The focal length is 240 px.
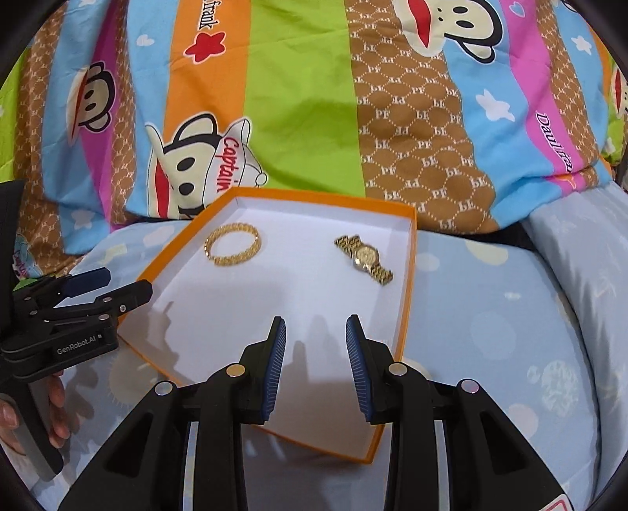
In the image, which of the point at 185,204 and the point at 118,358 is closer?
the point at 118,358

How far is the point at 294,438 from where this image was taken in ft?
0.367

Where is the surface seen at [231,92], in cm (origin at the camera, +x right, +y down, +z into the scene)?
(-11.5, -23.9, 26.0)

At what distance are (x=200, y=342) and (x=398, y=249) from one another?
0.180 metres

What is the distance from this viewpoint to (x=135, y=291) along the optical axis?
5.60 inches

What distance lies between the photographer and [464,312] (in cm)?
15.6

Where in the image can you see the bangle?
(232, 250)

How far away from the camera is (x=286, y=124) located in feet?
0.868

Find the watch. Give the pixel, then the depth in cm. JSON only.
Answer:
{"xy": [363, 256], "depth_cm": 19.9}

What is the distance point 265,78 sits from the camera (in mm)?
250

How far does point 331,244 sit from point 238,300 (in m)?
0.096

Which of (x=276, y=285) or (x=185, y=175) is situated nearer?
(x=276, y=285)

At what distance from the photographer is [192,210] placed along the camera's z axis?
302 millimetres

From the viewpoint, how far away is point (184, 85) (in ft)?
0.820

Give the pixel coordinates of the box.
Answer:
[410, 275]

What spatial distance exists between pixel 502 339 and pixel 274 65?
393 millimetres

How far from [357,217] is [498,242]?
16.6 cm

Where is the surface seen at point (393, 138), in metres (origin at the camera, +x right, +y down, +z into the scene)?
(0.096, -0.152, 0.256)

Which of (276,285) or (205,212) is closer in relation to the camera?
(276,285)

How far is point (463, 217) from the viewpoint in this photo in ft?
0.697
